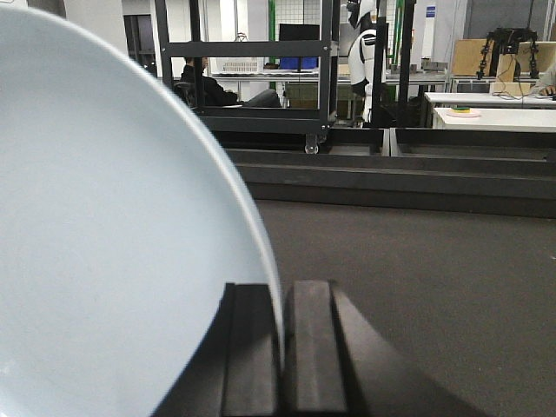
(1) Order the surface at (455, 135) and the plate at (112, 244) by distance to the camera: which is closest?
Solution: It looks like the plate at (112, 244) is nearer.
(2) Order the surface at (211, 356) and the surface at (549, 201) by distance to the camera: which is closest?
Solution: It looks like the surface at (211, 356) is nearer.
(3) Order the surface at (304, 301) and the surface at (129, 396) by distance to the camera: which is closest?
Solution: It looks like the surface at (304, 301) is nearer.
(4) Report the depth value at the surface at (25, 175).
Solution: Roughly 0.146 meters.
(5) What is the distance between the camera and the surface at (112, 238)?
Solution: About 0.144 meters.
